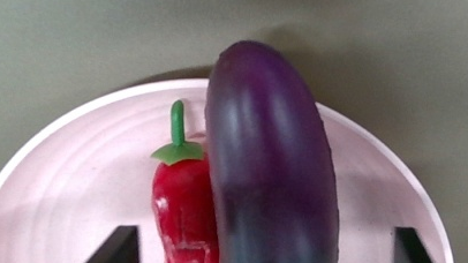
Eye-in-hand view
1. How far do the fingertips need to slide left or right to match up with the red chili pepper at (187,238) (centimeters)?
Left 2.8 centimeters.
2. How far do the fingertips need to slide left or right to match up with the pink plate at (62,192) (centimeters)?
Left 8.5 centimeters.
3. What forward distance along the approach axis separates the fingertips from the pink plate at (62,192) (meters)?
0.018 meters.
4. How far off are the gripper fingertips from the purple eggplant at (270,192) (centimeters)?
5.6 centimeters.
